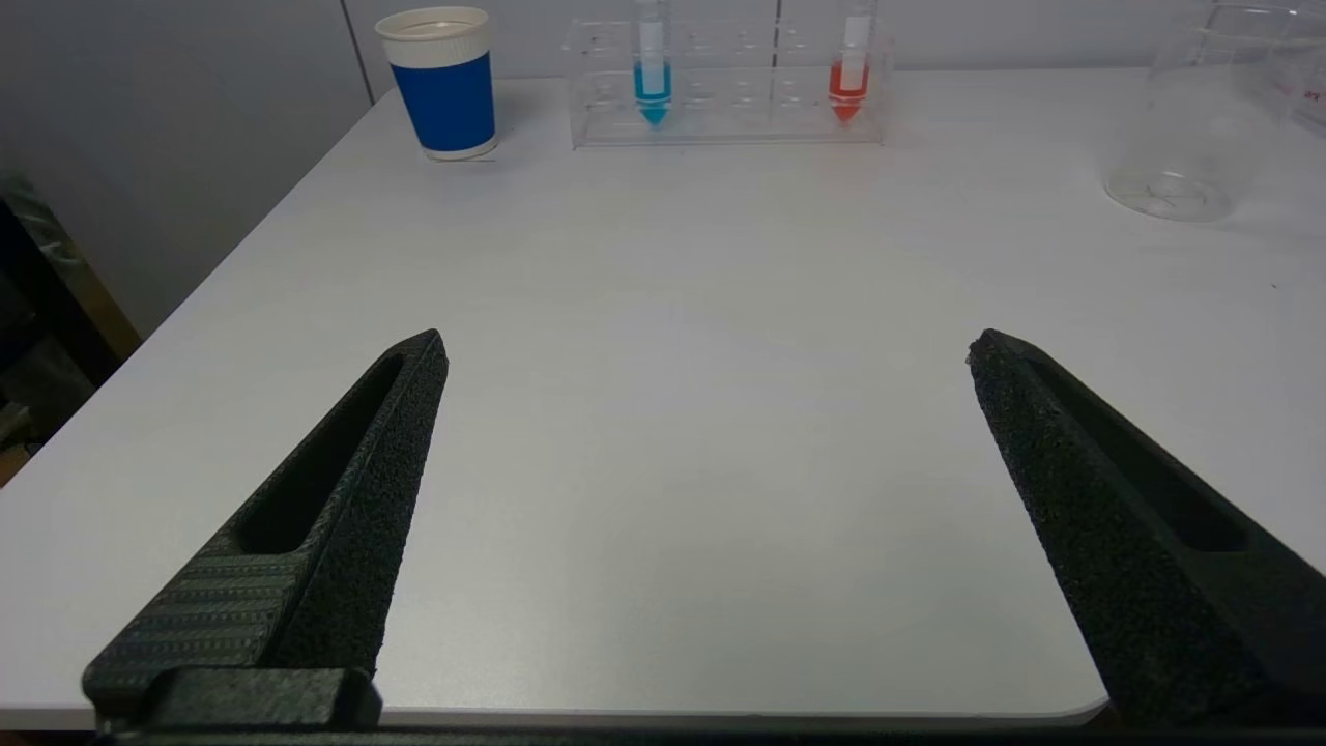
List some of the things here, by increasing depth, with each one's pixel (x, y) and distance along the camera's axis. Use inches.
1. clear glass beaker: [1223, 86]; 14.4 in
2. blue paper cup: [439, 57]; 17.9 in
3. plastic test tube: [851, 74]; 19.0 in
4. plastic test tube: [653, 75]; 19.3 in
5. clear test tube rack: [767, 81]; 21.0 in

